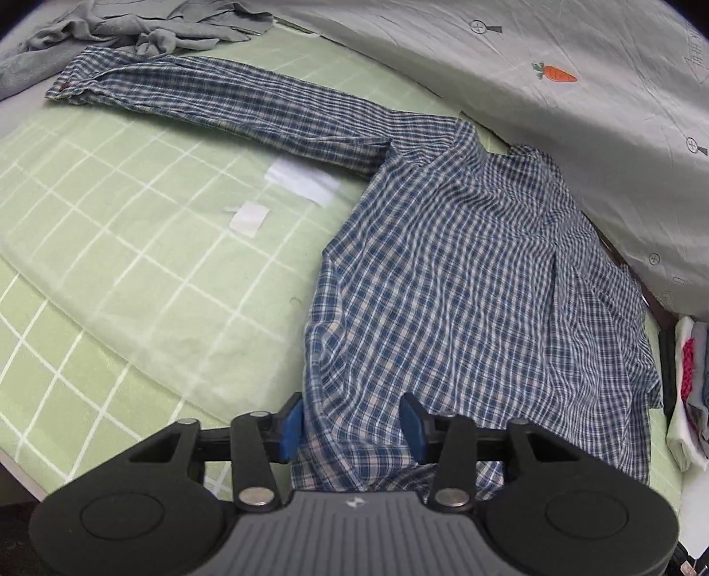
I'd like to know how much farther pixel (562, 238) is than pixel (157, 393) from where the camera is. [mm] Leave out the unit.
258
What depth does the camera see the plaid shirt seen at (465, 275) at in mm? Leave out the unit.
286
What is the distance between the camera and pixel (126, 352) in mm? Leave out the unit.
152
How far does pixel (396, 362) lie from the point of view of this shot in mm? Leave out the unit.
219
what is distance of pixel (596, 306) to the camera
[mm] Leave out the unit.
371
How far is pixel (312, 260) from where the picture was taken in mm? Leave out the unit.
225
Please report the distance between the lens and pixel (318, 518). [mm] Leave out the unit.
55
